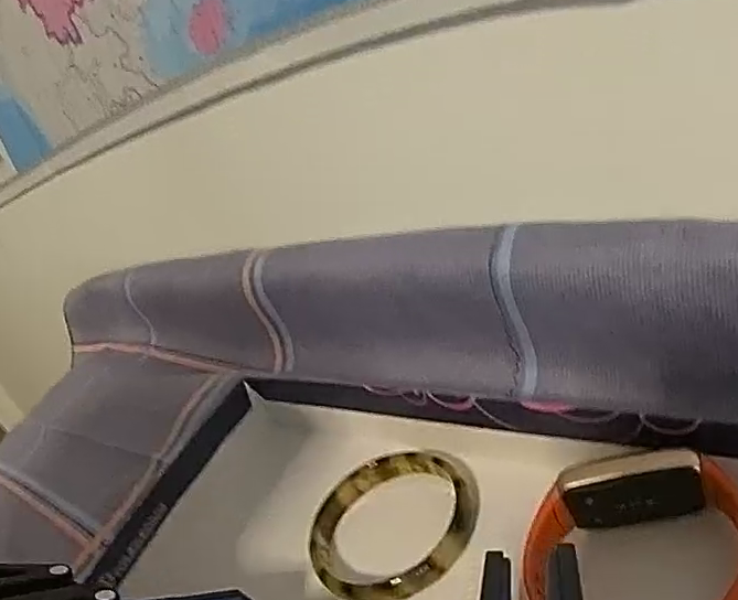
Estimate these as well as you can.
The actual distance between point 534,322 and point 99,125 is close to 331 millimetres.
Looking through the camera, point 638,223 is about 244 millimetres away.
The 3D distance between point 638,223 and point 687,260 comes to 28 millimetres.
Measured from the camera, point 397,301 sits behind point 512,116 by 70 millimetres.
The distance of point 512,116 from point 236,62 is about 148 millimetres.
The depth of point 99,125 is 435 millimetres.
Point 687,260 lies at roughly 224 millimetres from the camera.
